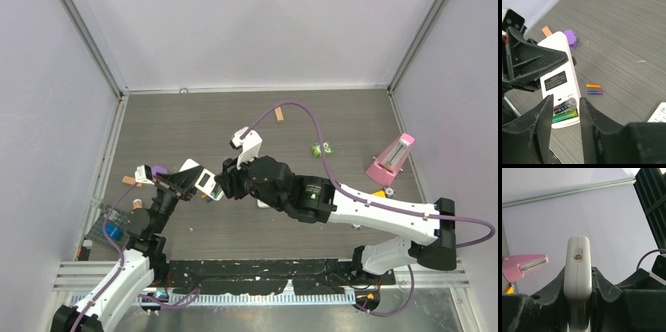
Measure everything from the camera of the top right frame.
> From this vantage point, how far off is the blue-purple battery at (594, 92)? I need it in centimeters. Leave out the unit.
44.3
> In this picture, how far from the camera is pixel (504, 12)? I need it in centimeters. Leave out the unit.
24.5
> Checking: how far is pixel (628, 93) from my camera right now? I need it in centimeters. Leave out the unit.
43.6
> Which of these is closer to the viewer: pixel (575, 55) or pixel (546, 105)?
pixel (546, 105)
> How much is the distance from the blue-purple battery at (594, 92) to pixel (504, 12)? I need it in centimeters. Leave out the unit.
30.2
